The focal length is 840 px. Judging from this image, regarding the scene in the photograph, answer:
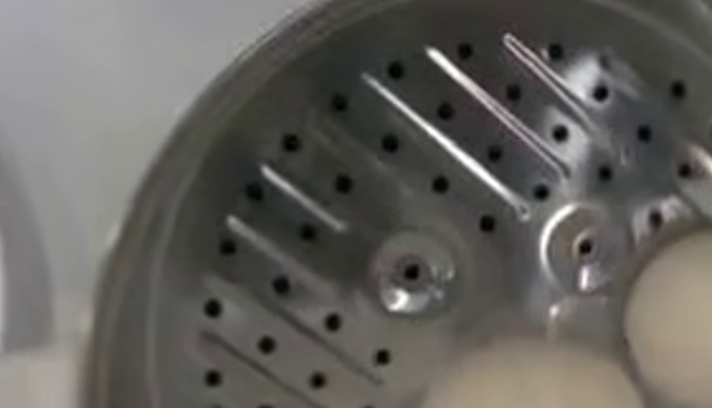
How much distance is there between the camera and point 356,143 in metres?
0.324

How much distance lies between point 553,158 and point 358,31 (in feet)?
0.293

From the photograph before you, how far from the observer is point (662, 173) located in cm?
33.2

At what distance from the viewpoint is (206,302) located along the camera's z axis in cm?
33.0

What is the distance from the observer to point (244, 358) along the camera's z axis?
0.333 metres

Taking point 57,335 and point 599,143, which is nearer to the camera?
point 599,143

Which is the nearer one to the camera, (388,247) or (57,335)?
(388,247)

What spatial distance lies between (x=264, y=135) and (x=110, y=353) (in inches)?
3.88

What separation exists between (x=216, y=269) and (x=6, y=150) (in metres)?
0.192

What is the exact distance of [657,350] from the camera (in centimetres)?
31.3

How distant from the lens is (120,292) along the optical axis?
0.258m

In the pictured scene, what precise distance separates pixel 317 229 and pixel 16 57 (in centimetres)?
21.8

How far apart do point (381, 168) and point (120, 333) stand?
11.2 cm

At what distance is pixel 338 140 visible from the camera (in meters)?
0.324

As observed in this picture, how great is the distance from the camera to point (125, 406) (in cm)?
28.7

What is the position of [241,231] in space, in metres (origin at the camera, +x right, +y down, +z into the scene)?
(-0.041, 0.011, 0.327)

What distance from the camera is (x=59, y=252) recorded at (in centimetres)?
47.3

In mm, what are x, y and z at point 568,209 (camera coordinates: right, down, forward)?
(87, 2, 332)

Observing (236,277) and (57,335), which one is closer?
(236,277)

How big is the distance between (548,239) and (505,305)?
0.032m

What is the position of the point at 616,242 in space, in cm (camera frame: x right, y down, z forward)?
(10.8, 1.5, 33.5)
